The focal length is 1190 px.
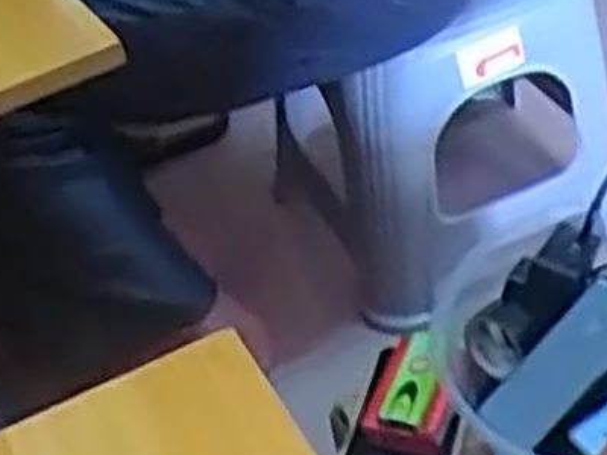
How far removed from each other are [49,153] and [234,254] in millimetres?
560

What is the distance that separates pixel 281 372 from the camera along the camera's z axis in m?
1.104

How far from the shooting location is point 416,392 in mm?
814

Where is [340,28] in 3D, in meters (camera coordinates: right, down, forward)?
(0.029, -0.157, 0.930)

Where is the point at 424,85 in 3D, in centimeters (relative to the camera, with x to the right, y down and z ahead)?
(10.7, -12.6, 105.0)

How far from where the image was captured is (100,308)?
0.991m

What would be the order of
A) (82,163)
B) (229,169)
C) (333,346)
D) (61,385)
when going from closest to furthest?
(82,163)
(61,385)
(333,346)
(229,169)

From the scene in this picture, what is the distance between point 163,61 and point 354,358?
38.5 cm

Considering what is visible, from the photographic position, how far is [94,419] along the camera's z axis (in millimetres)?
454

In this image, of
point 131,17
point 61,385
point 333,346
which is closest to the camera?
point 131,17

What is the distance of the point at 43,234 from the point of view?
91.5cm

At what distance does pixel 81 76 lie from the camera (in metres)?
0.672

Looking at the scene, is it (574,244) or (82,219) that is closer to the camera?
(574,244)

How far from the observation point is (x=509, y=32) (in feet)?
3.472

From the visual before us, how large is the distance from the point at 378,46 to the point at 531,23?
7.01 inches

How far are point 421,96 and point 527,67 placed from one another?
4.24 inches

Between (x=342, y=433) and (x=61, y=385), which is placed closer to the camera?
(x=342, y=433)

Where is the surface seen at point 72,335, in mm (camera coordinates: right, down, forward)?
(-190, 89, 997)

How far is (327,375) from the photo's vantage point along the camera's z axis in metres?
1.117

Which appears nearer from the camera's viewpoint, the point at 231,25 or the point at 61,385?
the point at 231,25

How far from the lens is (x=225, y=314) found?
107.2cm

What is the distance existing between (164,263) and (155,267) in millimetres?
10

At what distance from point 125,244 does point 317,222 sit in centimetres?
50.7
